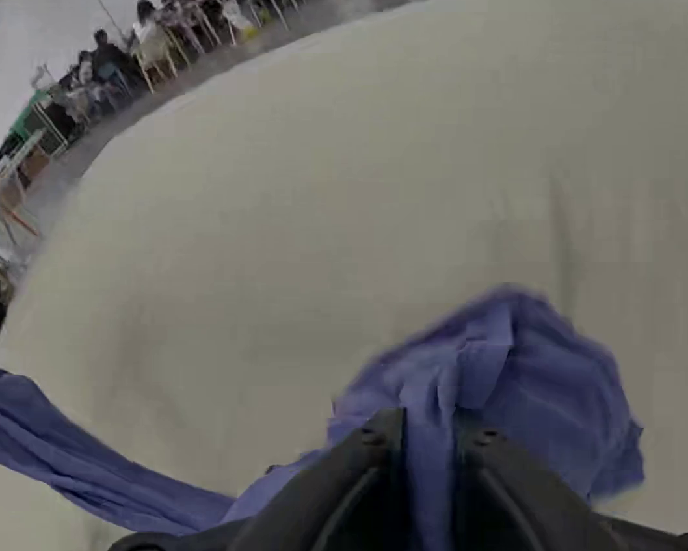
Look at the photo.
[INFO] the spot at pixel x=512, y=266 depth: 25.0 centimetres
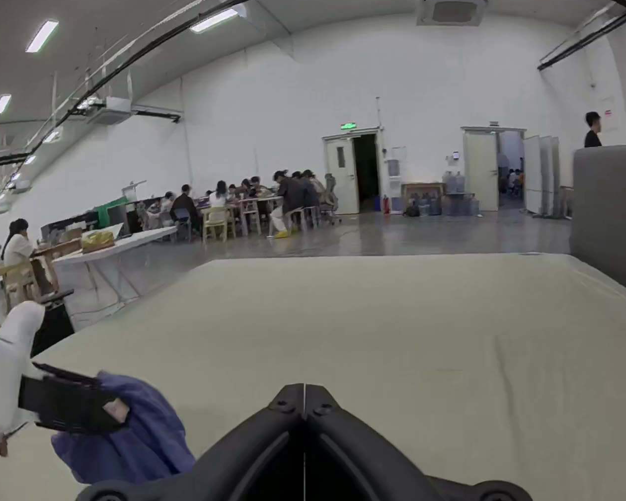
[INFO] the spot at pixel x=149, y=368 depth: 57.5 centimetres
